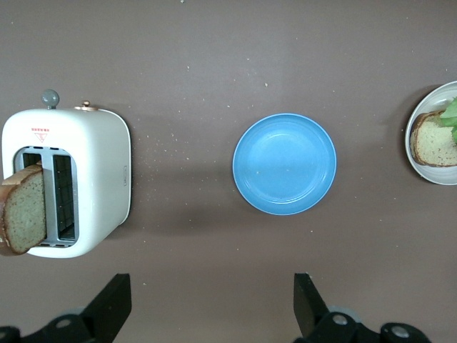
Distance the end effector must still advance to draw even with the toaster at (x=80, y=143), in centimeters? 22.5 centimeters.
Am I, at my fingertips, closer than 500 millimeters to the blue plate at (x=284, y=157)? Yes.
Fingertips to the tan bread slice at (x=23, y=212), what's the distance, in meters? 0.324 meters.
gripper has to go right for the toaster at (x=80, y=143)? No.
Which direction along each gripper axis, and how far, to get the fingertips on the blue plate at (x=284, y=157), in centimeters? 11.5 centimeters right, then 6.2 centimeters up, then 38.6 centimeters forward.
